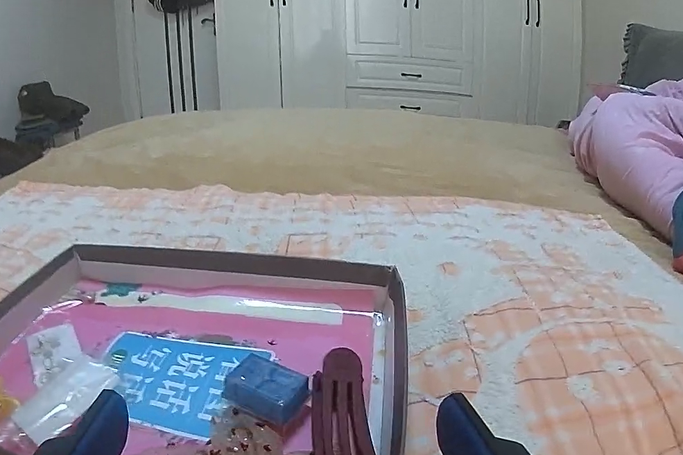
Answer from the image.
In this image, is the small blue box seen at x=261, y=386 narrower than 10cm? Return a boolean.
true

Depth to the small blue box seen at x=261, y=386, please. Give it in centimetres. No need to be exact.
The depth is 23cm.

